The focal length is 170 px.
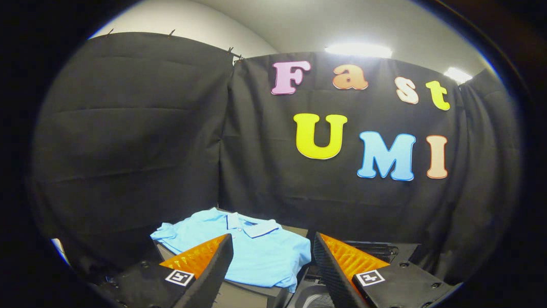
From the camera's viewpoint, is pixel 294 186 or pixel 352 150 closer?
pixel 352 150

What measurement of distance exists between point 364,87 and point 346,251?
42.67 inches

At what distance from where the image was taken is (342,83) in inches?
36.36

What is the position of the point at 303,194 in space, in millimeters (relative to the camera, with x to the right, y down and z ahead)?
(183, 279, 964)

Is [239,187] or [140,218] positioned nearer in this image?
[140,218]

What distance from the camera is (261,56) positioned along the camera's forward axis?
1128mm

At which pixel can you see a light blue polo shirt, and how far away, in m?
(253,250), 0.337 m

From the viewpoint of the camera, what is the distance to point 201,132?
975 mm

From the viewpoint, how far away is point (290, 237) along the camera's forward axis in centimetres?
40.4

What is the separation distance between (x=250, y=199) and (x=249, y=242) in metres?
0.68

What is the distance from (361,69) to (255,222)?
45.95 inches

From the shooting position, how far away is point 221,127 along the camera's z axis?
3.576ft

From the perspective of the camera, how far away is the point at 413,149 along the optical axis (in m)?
0.72

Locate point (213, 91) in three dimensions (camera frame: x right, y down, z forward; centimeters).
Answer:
(-40.7, -49.2, 102.4)

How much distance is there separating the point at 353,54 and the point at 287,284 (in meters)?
1.39

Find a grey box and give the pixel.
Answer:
(248, 302)

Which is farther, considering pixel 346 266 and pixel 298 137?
pixel 298 137

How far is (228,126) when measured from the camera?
3.617 ft

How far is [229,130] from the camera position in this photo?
109.6 cm
